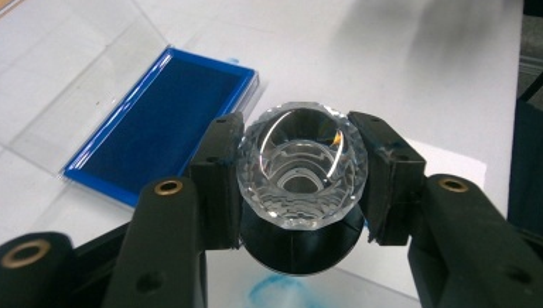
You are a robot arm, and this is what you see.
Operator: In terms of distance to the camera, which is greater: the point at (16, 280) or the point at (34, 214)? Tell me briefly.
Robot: The point at (34, 214) is farther.
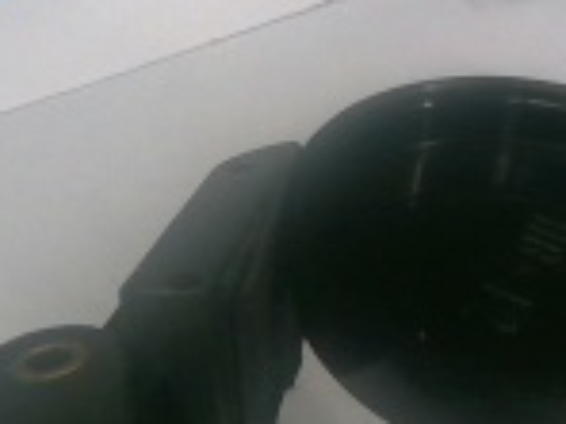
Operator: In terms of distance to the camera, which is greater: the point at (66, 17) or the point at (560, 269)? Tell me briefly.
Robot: The point at (66, 17) is farther.
